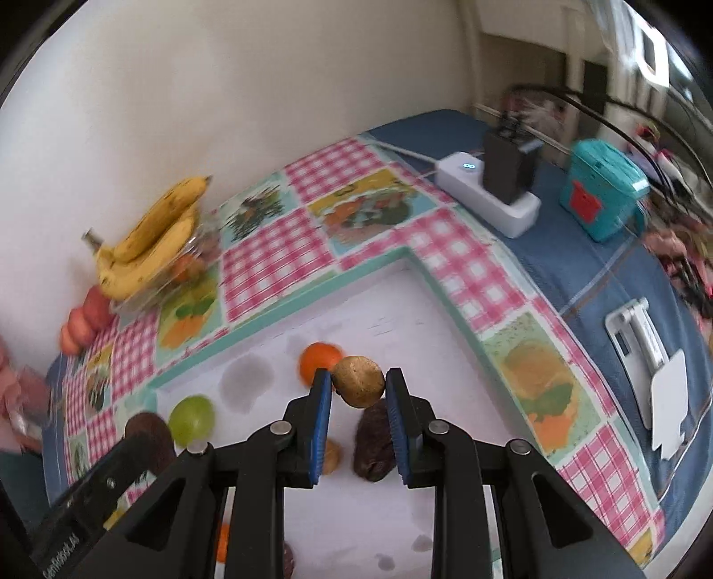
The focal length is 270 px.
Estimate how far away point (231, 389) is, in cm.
21.2
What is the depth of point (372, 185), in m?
0.298
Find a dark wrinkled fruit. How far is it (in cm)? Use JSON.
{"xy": [374, 459], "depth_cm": 14.3}
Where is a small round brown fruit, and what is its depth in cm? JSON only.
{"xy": [357, 378], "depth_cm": 11.3}
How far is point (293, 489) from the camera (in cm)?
16.2
